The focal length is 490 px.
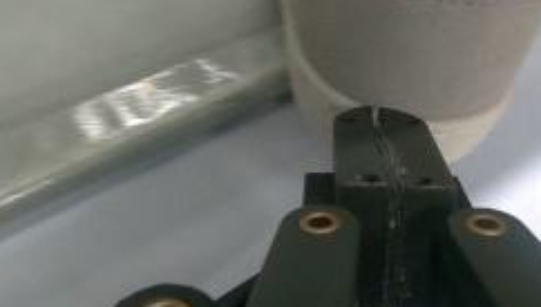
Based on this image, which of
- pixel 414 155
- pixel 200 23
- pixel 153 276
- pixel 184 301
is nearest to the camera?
pixel 184 301

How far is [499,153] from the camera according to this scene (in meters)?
0.153

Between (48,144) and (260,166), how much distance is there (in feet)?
0.181

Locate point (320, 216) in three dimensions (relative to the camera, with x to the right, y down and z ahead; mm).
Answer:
(8, 10, 77)

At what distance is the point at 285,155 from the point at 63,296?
0.218 ft

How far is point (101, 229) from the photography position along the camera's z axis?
13.1 centimetres

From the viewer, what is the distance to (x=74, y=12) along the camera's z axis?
156 mm

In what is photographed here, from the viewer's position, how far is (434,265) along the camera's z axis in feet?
0.258

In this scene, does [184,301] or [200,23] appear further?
[200,23]

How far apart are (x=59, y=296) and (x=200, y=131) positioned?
5.5 cm

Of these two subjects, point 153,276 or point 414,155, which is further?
point 153,276

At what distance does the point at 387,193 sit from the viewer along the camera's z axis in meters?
0.080

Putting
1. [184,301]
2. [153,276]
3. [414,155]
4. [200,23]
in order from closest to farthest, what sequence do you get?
[184,301]
[414,155]
[153,276]
[200,23]

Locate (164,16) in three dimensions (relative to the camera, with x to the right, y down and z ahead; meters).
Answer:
(-0.032, -0.043, 0.159)

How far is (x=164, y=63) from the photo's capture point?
0.497ft

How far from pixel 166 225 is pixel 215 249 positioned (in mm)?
14

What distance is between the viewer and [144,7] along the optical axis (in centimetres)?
16.0

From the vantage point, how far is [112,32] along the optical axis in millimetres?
155

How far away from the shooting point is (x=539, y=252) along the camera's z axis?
0.063 m

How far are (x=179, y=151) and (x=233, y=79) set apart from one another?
2.7 cm

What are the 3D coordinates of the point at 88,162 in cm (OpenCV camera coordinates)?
(-4.6, 0.2, 13.4)

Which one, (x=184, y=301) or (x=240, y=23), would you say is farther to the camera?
(x=240, y=23)

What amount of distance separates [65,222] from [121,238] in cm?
1.4
